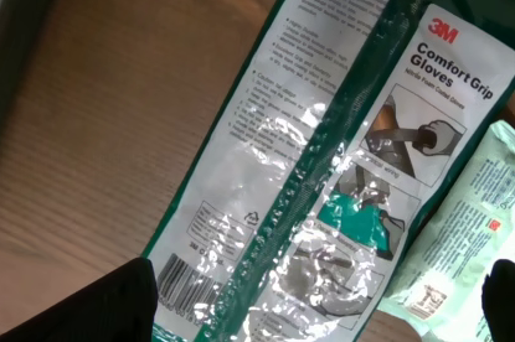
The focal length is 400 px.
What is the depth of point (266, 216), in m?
0.23
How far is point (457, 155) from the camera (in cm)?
22.0
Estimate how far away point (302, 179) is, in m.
0.22
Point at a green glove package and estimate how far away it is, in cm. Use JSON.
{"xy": [408, 26], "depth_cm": 21.1}
